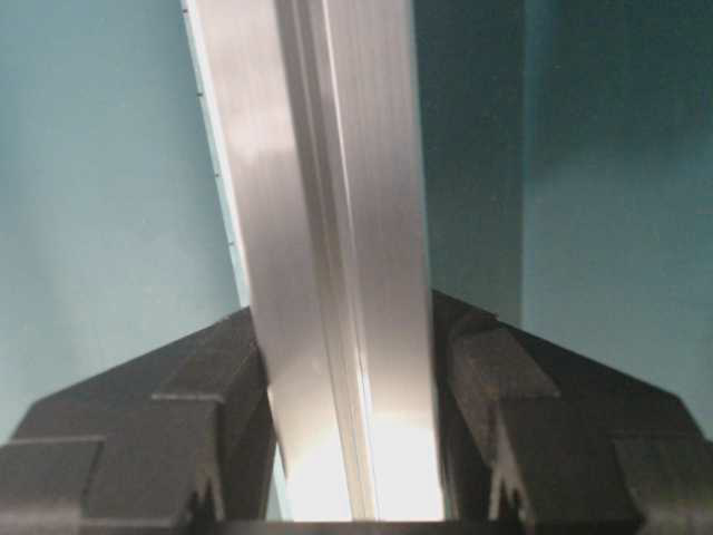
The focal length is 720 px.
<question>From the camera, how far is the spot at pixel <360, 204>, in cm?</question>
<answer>11.2 cm, roughly.</answer>
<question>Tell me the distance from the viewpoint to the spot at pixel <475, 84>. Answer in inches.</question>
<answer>6.4 in, roughly.</answer>
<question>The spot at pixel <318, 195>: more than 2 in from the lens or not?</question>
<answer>Yes</answer>
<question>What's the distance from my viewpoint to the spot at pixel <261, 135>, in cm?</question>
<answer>Its depth is about 10.7 cm.</answer>
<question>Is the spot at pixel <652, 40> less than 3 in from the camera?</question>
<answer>No</answer>
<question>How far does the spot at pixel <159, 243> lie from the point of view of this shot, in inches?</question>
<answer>7.5 in.</answer>
